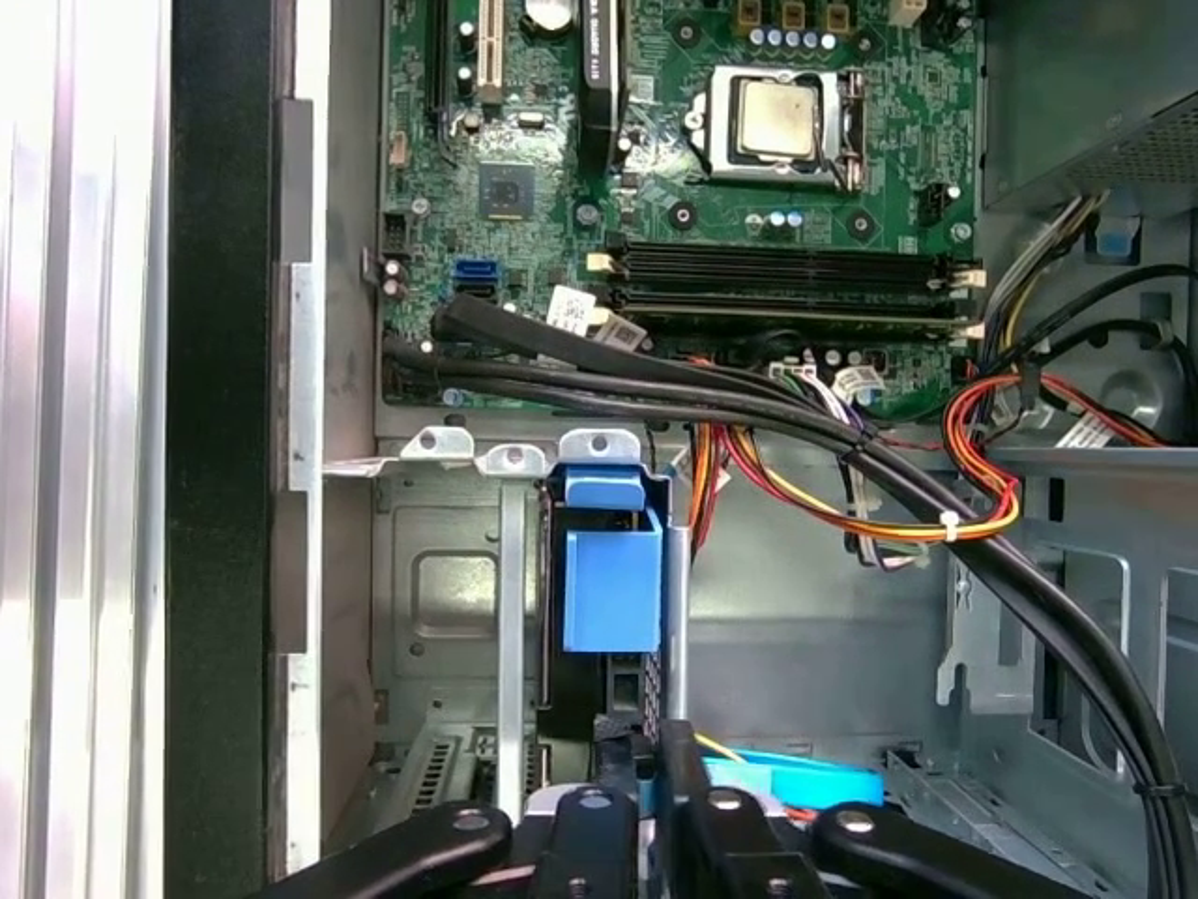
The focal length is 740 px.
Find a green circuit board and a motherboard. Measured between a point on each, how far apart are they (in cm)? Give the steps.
Green circuit board: pixel (921, 88), depth ≈ 31.0 cm
Motherboard: pixel (730, 182), depth ≈ 30.3 cm
Difference in the image plane ≈ 9.3 cm
Depth difference = 31.0 - 30.3 = 0.7 cm
Straight-line distance = sqrt(difference in the image plane^2 + depth difference^2) = sqrt(9.3^2 + 0.7^2) = 9.3 cm
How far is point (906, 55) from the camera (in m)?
0.309
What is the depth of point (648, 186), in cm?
30.2
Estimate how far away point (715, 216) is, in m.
0.304
